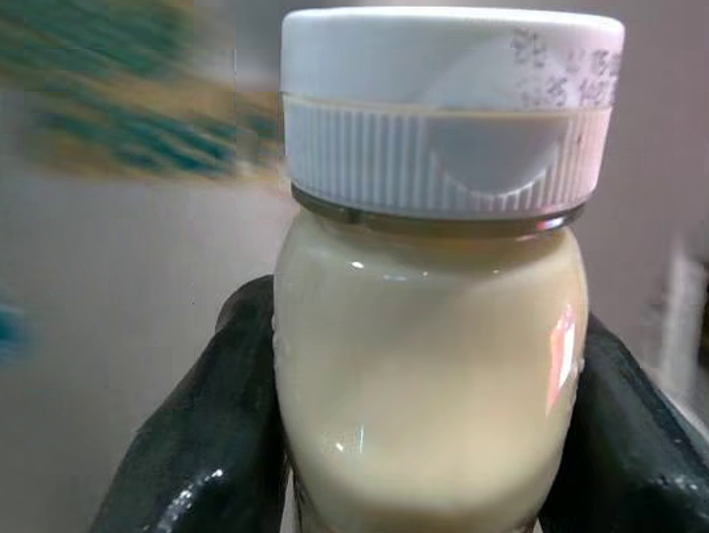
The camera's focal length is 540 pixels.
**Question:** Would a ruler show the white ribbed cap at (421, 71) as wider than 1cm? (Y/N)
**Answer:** Y.

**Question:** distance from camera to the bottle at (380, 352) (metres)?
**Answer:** 0.06m.

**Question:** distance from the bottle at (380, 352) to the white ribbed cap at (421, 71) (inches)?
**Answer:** 1in.

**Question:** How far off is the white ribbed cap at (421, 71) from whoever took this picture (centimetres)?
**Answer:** 5cm.

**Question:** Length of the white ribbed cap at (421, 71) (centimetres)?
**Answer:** 4cm.

